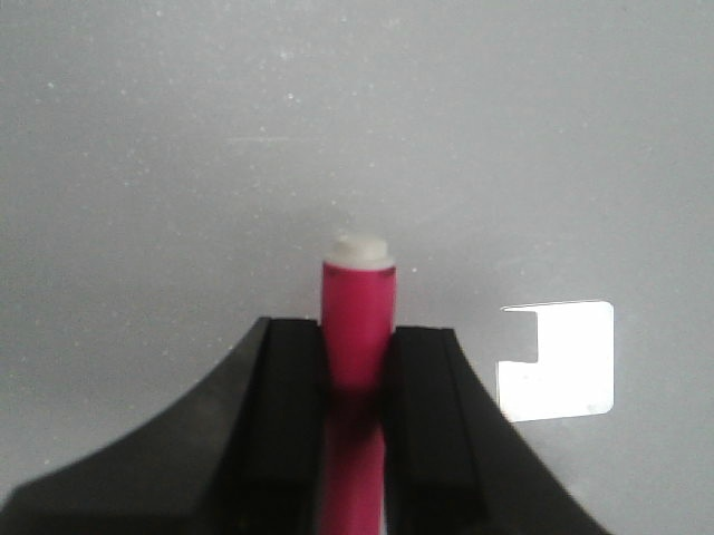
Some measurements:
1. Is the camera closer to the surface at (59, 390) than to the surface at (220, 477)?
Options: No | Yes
No
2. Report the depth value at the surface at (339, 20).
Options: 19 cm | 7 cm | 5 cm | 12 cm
12 cm
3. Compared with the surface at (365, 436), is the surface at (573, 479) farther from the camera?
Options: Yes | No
Yes
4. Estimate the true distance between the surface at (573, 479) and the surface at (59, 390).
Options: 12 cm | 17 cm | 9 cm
12 cm
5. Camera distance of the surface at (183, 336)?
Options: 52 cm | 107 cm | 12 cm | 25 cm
12 cm
